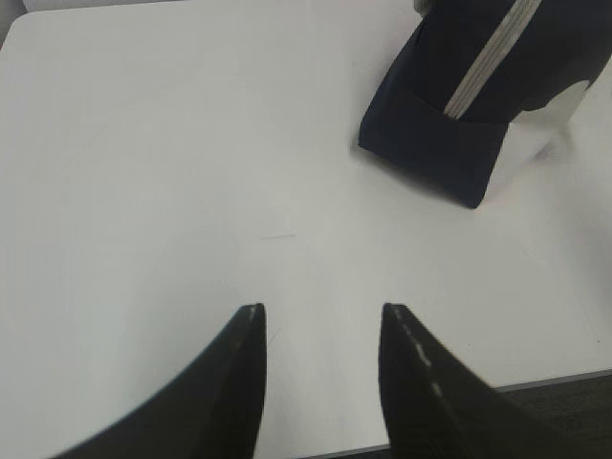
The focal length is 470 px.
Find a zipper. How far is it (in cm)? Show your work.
Location: (457, 100)
Edge pixels: (482, 49), (501, 62)
Size in pixels = √((501 − 482)² + (62 − 49)²) = 23 px
True size ≈ 1.6 cm
Depth = focal length × true size ÷ size in pixels = 470 × 1.6 ÷ 23 = 32.7 cm
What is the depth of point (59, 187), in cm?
45.8
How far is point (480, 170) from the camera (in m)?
0.400
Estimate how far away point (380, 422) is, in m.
0.330
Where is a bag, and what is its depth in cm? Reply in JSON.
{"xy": [491, 74], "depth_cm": 33.2}
